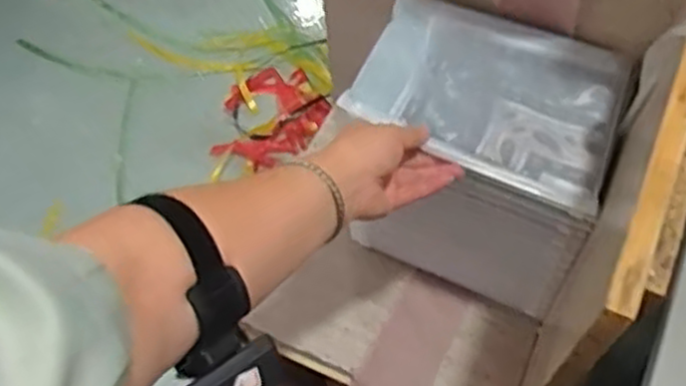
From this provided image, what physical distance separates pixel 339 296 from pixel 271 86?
0.58 metres

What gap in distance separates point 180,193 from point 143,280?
72 millimetres

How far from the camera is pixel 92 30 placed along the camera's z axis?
57.05 inches

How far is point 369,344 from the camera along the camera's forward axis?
807 millimetres

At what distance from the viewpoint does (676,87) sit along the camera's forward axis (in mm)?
463

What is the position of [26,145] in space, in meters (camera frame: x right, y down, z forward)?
(-0.566, -0.086, 1.374)

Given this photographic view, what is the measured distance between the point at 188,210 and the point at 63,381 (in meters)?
0.18

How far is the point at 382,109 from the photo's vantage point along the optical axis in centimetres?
62.7

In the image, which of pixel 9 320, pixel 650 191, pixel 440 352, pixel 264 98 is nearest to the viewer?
pixel 9 320

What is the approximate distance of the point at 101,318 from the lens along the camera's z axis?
11.84 inches

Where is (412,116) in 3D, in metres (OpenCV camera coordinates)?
(0.057, -0.064, 0.630)

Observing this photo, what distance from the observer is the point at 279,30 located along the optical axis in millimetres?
1354

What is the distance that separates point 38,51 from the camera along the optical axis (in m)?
1.44

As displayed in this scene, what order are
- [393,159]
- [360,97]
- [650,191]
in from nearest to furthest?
[650,191], [393,159], [360,97]

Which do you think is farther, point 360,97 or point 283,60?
point 283,60

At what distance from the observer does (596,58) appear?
67.6cm

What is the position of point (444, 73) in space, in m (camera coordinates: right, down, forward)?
(0.088, -0.104, 0.660)

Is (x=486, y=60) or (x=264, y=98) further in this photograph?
(x=264, y=98)

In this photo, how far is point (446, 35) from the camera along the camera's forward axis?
2.225 ft

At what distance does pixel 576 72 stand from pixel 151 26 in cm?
99.7

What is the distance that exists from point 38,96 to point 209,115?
13.37 inches

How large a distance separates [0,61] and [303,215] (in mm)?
1157

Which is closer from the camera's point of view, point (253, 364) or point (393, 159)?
point (253, 364)
